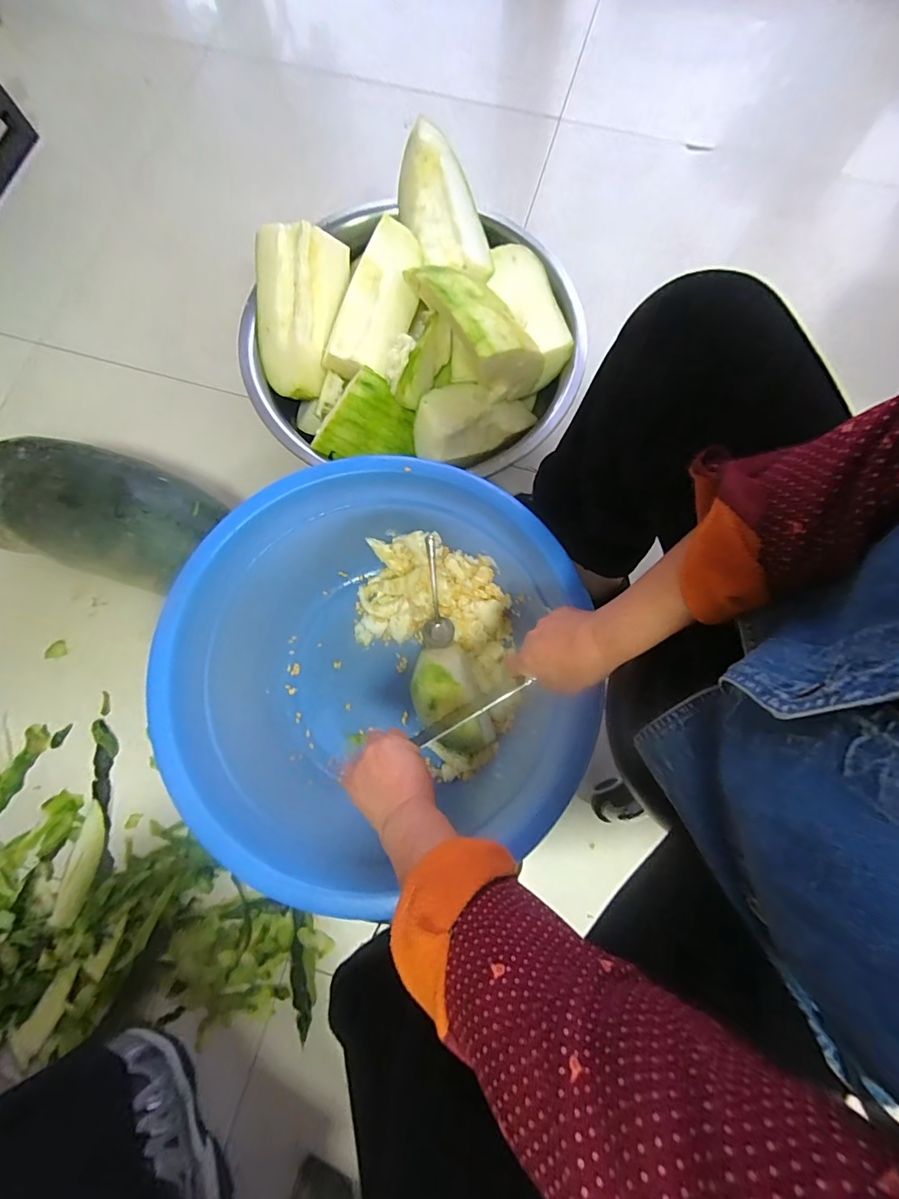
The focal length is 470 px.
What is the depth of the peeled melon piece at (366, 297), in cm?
67.0
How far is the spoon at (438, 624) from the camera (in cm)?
68.9
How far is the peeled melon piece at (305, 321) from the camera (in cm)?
70.6
